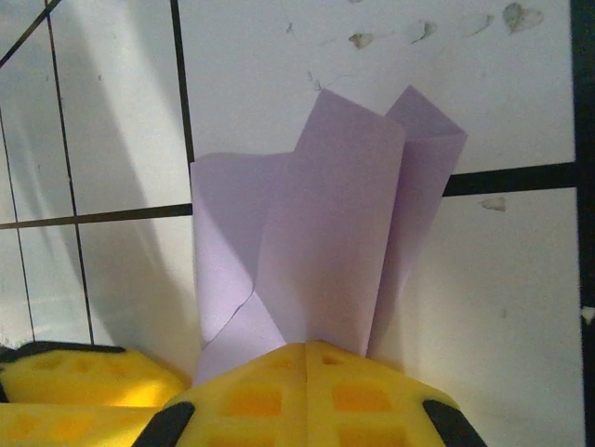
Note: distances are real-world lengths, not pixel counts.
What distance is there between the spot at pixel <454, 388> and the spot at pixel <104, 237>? 15.0 centimetres
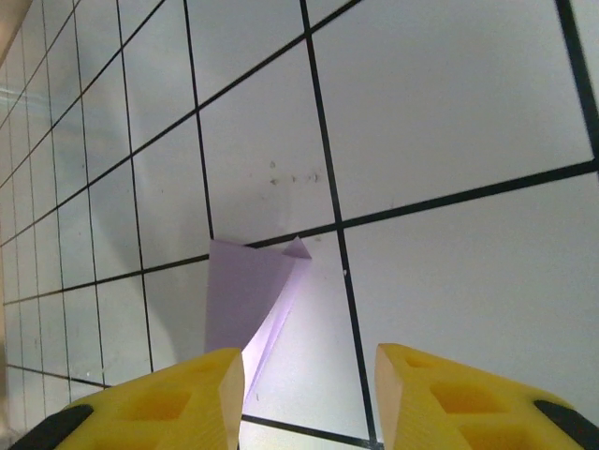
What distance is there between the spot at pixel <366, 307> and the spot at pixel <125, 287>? 24.2 centimetres
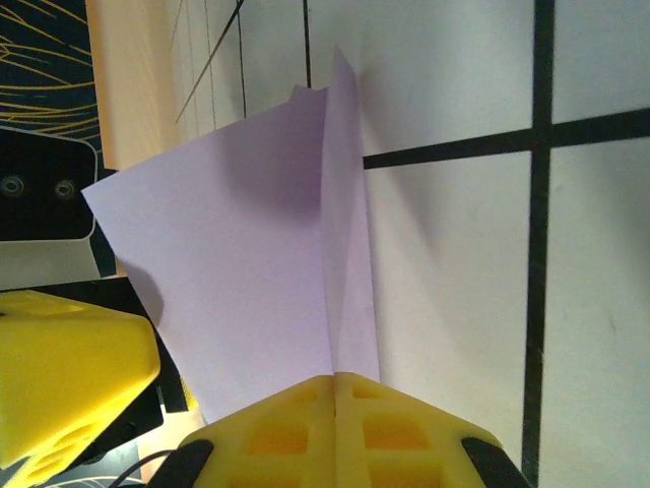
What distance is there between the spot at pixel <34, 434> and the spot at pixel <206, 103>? 32.3 centimetres
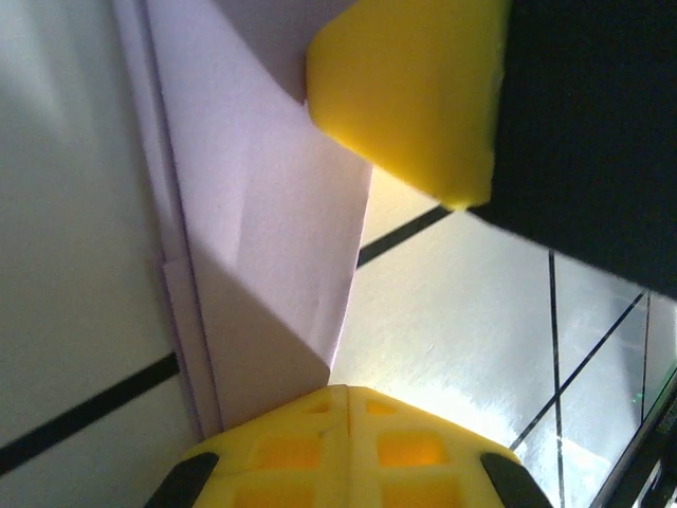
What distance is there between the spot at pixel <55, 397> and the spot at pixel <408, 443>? 5.6 centimetres
